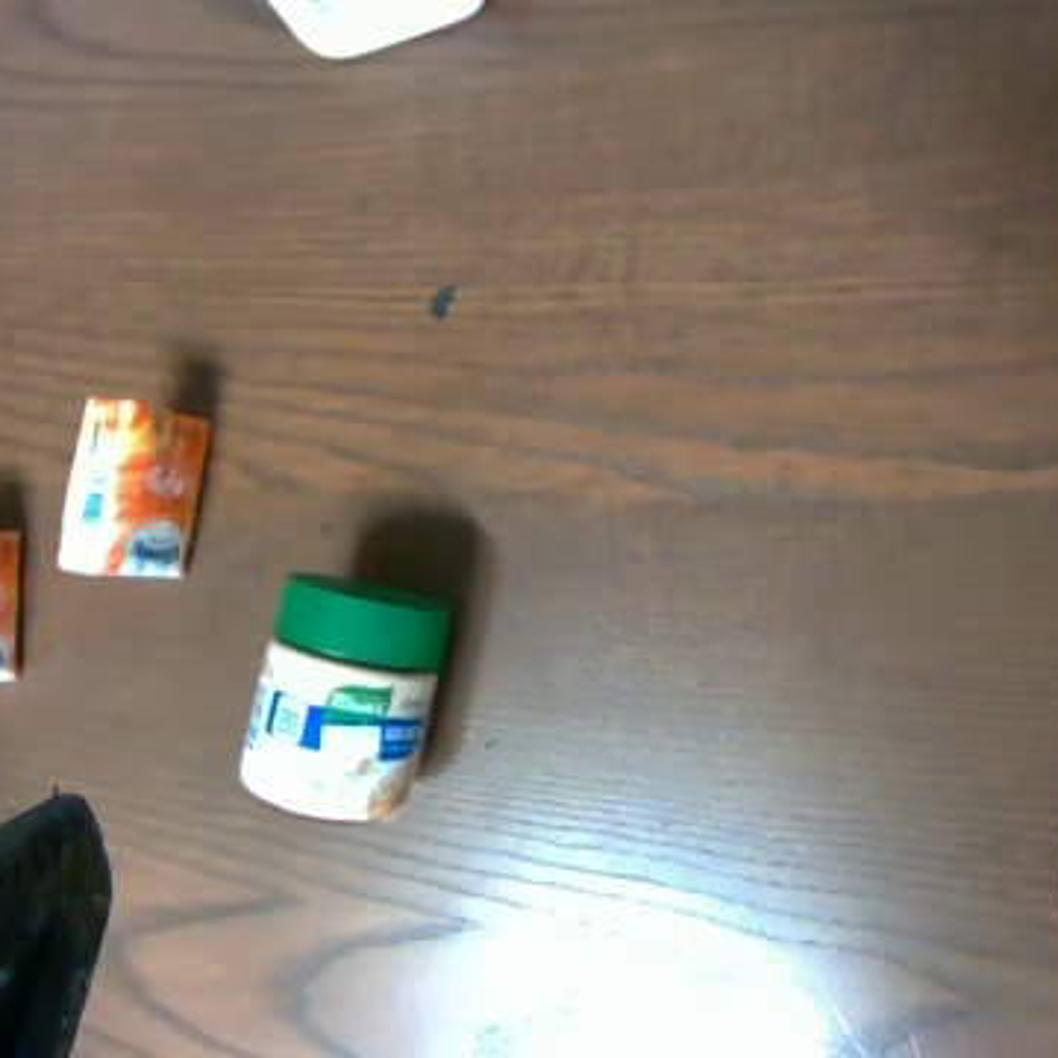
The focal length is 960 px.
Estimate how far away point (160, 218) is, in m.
0.463
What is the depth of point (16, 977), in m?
0.084
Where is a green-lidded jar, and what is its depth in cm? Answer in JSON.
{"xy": [360, 636], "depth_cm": 34.9}
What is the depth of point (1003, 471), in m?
0.349
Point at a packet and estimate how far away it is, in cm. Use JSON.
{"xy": [130, 501], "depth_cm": 40.2}
